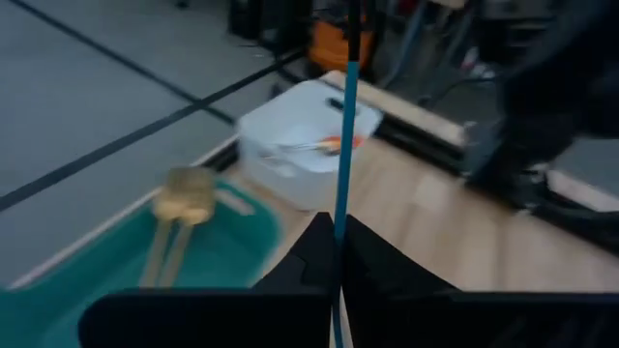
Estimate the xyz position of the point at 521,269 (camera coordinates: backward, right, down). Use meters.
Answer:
(-0.423, 0.287, 0.126)

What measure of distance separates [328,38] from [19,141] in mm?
1964

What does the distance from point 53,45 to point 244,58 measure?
49.91 inches

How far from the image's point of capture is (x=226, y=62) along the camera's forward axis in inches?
95.16

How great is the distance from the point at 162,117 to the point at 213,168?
1.586 metres

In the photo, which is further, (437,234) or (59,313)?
(437,234)

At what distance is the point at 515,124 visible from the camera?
0.457 meters

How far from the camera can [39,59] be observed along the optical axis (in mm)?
1939

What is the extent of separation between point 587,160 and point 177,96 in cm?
289.8

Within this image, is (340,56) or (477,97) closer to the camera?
(340,56)

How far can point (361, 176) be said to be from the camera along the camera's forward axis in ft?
1.617

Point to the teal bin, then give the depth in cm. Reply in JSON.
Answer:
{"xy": [116, 261], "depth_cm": 30.1}

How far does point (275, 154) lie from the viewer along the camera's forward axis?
0.378m

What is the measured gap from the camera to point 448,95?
2.760 m

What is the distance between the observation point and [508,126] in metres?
0.468

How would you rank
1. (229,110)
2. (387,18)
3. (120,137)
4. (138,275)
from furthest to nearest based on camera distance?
(387,18) → (229,110) → (120,137) → (138,275)

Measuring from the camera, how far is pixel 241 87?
219.3cm

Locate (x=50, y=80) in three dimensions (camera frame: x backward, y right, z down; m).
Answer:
(-1.815, -1.527, -0.565)
